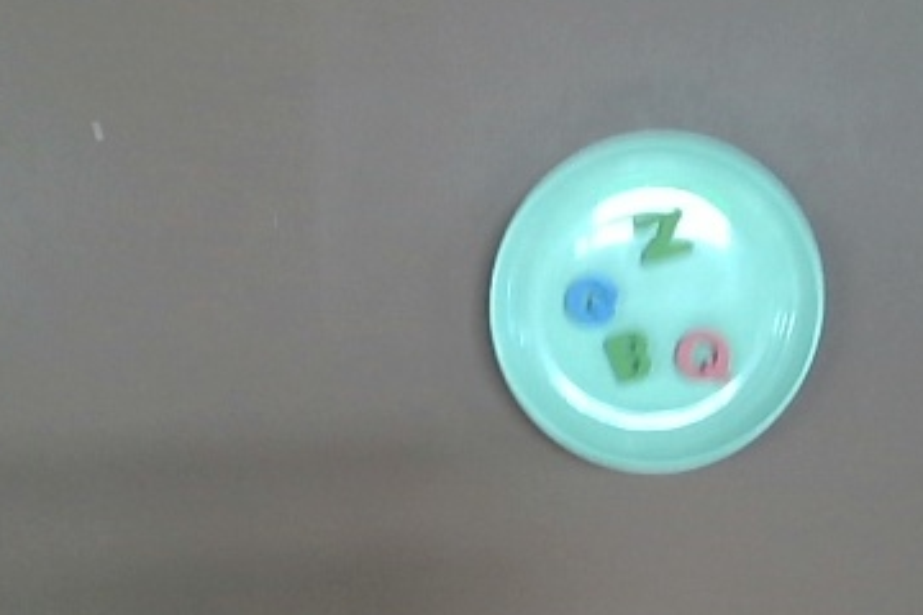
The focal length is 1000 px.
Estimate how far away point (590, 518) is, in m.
0.626
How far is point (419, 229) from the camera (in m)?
0.602
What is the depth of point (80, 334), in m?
0.608
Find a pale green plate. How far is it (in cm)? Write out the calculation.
Location: (660, 298)
Edge pixels: (656, 131), (656, 472)
Apparent span = 472 - 131 = 341 px
Real span ≈ 20.1 cm
Distance from the camera = focal length * real span / apparent span = 1000 * 20.1 / 341 = 58.9 cm
